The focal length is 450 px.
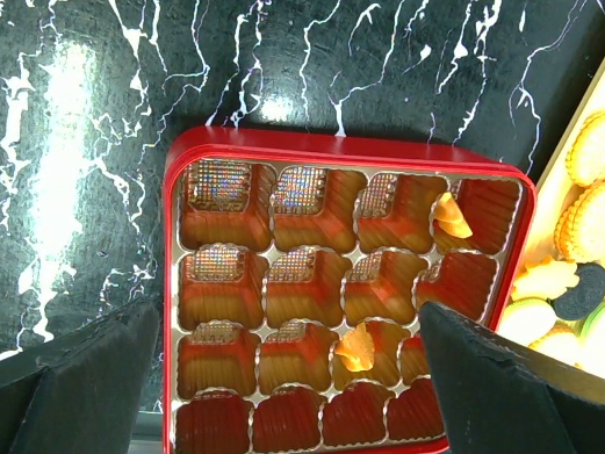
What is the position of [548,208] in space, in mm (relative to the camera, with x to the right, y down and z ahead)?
(163, -12, 300)

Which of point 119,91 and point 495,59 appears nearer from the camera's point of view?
point 119,91

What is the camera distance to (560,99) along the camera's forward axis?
0.916ft

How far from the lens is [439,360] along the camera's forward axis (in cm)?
13.1

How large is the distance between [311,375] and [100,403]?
177 millimetres

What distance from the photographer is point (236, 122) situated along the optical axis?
23.8 cm

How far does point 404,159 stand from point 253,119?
0.269 feet

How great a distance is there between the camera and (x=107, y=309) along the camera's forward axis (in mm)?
256

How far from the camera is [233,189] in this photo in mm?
247

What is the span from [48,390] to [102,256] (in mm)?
178

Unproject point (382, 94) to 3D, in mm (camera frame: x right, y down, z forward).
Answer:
(44, -72, 251)

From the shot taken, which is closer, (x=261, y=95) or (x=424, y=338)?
(x=424, y=338)

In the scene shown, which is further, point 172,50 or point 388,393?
point 388,393

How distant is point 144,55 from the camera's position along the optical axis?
217 millimetres

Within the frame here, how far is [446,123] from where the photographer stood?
0.875 ft

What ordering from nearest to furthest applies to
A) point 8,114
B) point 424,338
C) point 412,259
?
point 424,338 → point 8,114 → point 412,259

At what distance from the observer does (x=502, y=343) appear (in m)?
0.104

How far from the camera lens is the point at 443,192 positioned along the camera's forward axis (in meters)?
0.226

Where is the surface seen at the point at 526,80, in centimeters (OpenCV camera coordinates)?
(13.1, -8.6, 27.0)

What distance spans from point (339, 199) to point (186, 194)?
82 millimetres

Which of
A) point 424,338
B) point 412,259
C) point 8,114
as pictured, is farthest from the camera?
point 412,259

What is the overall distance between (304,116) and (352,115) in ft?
0.088

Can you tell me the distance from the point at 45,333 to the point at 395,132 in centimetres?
23.0
